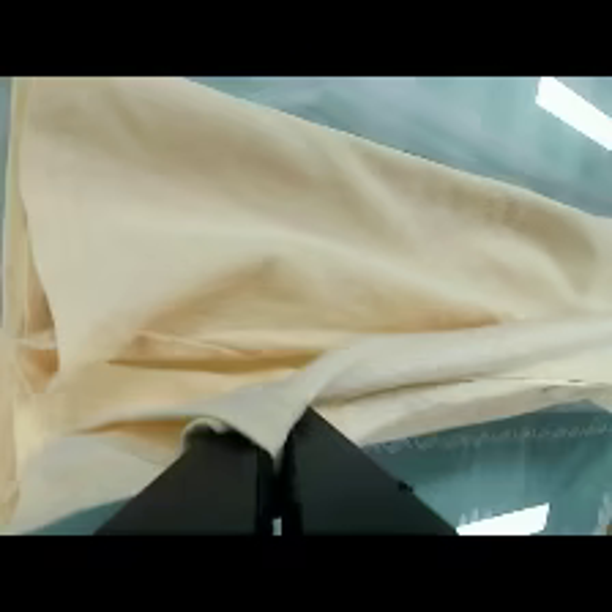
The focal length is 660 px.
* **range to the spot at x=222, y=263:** 294 mm
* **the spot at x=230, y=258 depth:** 296 mm
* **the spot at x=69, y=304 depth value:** 252 mm
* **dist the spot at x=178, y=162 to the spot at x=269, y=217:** 56 mm
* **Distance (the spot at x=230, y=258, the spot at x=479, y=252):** 206 mm
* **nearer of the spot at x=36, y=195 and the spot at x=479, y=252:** The spot at x=36, y=195
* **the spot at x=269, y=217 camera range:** 319 mm
